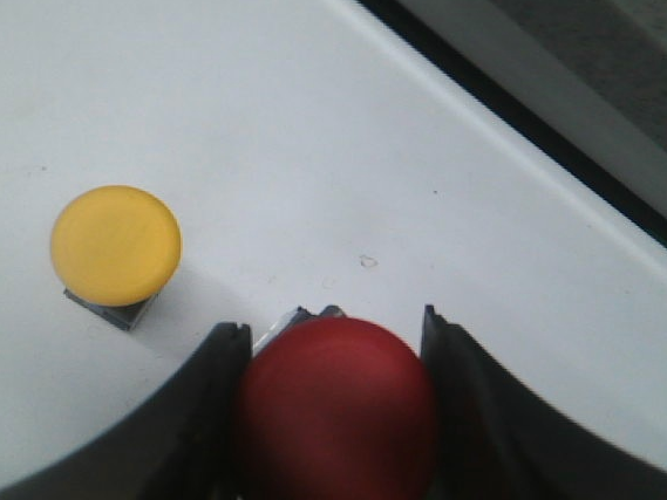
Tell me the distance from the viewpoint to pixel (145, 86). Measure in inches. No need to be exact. 10
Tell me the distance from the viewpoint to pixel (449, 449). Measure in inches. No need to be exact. 4
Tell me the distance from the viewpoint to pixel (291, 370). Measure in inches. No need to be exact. 4
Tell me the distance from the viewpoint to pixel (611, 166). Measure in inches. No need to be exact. 13
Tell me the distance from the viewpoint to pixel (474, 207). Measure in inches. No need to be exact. 12
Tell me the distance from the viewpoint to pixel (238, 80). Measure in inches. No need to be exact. 11
